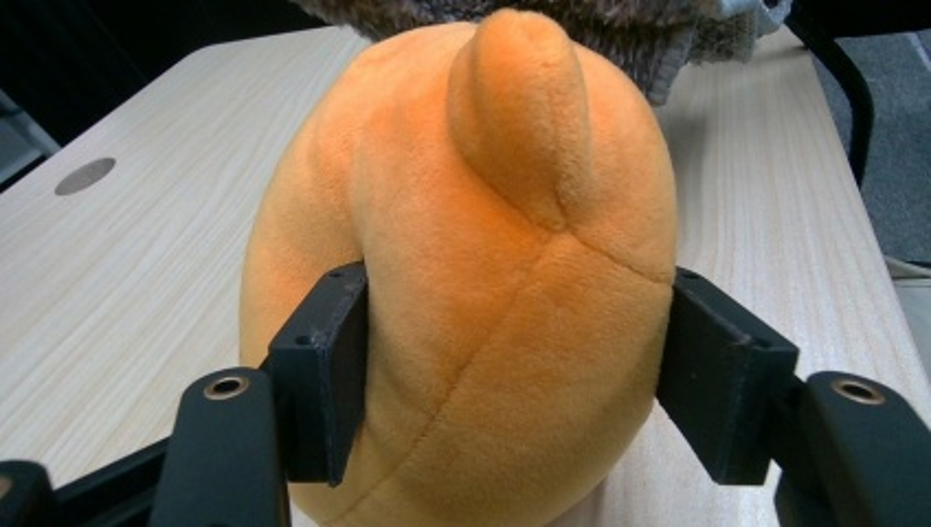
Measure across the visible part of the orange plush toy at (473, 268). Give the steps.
Actual size ≈ 8.6 cm
Edges: (247, 268), (672, 268)
Apparent size = 672 − 247 = 425 px
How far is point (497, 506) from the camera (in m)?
0.081
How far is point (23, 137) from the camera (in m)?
1.592
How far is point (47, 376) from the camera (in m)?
0.236
